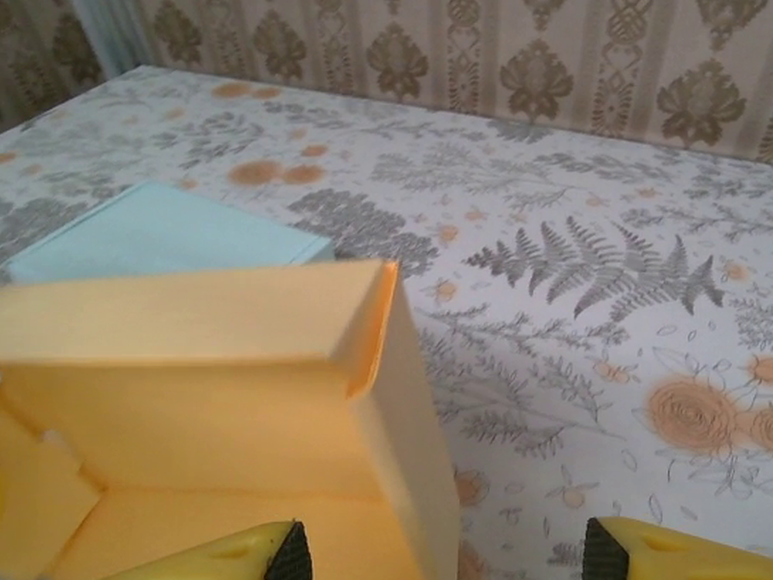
Operator: If you pull the light blue box at [156, 229] toward the centre of the photo, on which side of it are you, left or right?
Robot: right
Operator: Which image half, right or left, should the arm drop a lid in so it shares a side with the part of the paper box at [219, 404]?
Robot: left
